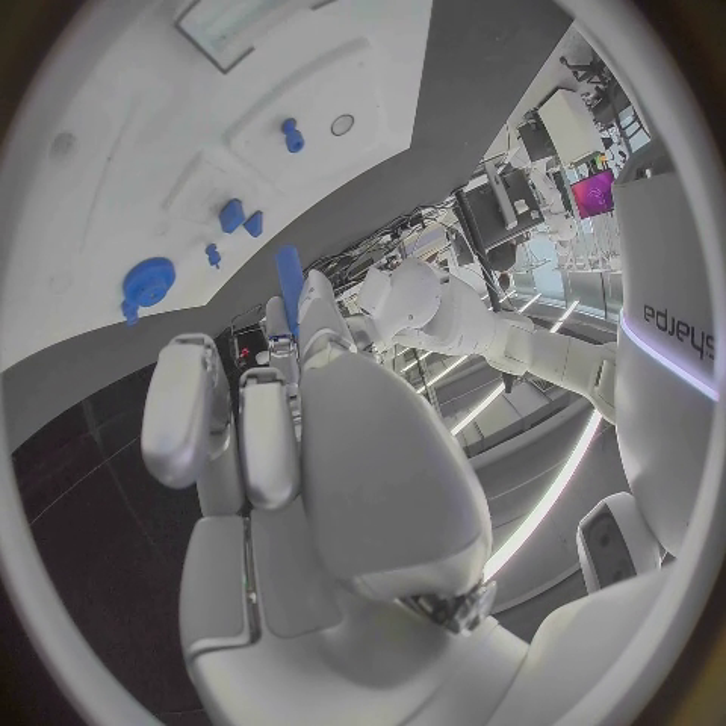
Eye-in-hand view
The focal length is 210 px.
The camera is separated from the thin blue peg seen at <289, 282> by 0.136 m.
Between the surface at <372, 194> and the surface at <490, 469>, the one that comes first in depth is the surface at <372, 194>.
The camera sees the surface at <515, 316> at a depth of 0.363 m.
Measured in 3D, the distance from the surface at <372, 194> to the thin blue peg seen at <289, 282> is 0.267 m.
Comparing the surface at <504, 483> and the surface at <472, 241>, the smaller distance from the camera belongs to the surface at <472, 241>.
